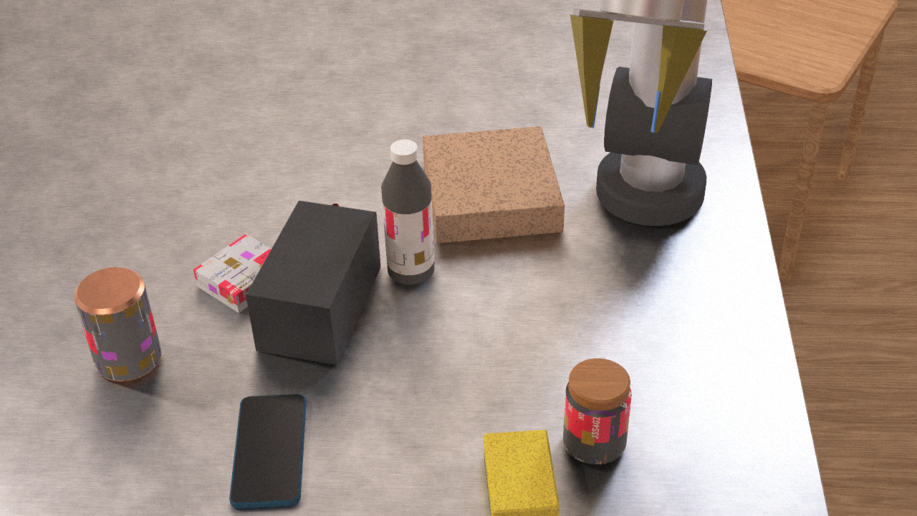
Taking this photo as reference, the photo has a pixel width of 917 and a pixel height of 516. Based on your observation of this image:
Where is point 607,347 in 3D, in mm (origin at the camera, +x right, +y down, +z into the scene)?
(168, 100, 1379)

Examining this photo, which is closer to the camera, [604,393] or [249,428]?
[604,393]

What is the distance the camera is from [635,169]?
1.523 metres

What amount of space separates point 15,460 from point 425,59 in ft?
2.846

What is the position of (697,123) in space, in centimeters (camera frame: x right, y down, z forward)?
(28.2, -15.9, 144.5)

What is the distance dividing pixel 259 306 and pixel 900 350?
58.08 inches

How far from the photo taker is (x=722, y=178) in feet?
5.275

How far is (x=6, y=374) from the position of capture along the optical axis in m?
1.364

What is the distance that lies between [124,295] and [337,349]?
237 mm

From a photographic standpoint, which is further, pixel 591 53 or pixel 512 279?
pixel 512 279

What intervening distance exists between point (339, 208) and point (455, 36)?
55.3cm

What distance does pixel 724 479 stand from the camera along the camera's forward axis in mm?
1236

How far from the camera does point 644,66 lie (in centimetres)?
143.2

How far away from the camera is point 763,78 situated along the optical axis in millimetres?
2248

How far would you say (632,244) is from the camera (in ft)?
4.962

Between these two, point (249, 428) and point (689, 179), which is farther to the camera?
point (689, 179)

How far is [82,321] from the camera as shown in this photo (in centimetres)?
130.8
